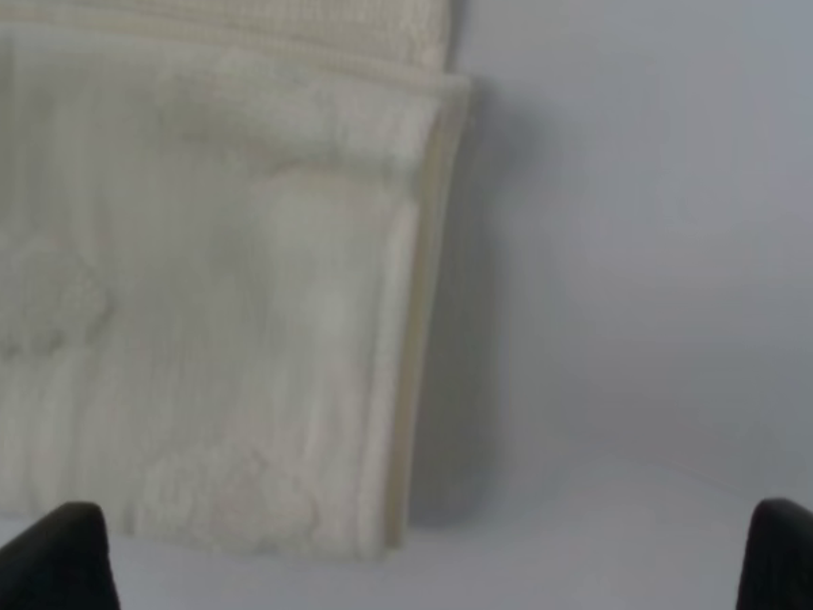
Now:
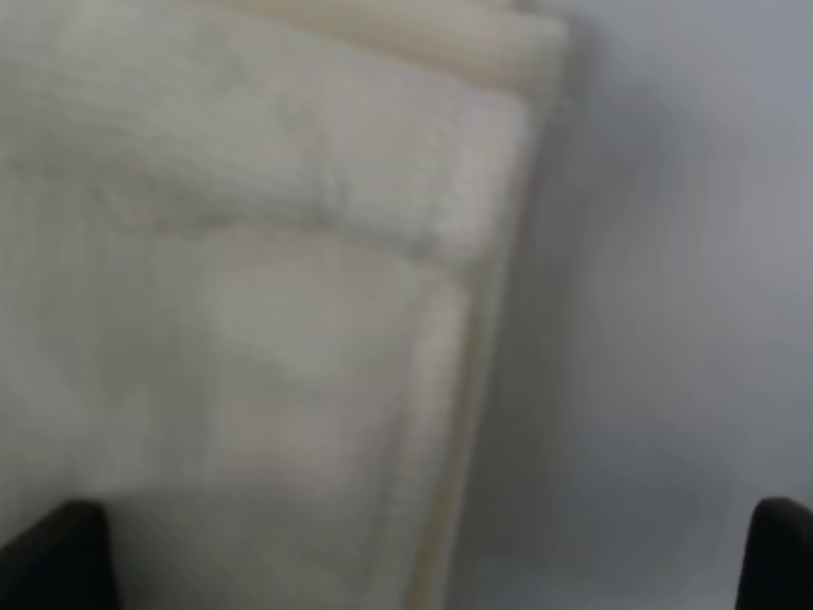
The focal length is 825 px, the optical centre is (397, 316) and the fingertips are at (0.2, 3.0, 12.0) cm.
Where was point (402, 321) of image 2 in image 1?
[379, 222]
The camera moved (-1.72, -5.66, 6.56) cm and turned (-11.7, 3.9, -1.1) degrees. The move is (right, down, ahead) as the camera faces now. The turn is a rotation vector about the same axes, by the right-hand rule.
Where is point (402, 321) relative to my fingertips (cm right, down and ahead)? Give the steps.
Same point in image 1: (379, 222)
Lens distortion: small
Without the rotation = (379, 222) rotated by (11.7, -3.9, 1.1) degrees = (324, 43)
Parallax in y = 43 − 321 = -278 px
Pixels from centre = 43 − 316 = -273 px
Depth = (focal length × move down − pixels from centre × move ahead) / parallax = (825 × (-5.66) − (-273) × 6.56) / (-278) = (-4669.5 − (-1790.88)) / (-278) = -2878.62 / (-278) = 10.4 cm
Right of the camera = (x − centre x) × depth / focal length = (402 − 397) × 10.4 / 825 = 0.1 cm
Down from the camera = (y − centre y) × depth / focal length = (321 − 316) × 10.4 / 825 = 0.1 cm
From the fingertips = (right, down, depth) − fingertips = (0.1, 0.1, 10.4) − (0.2, 3.0, 12.0) = (-0.1, -2.9, -1.6) cm
Between the fingers? no
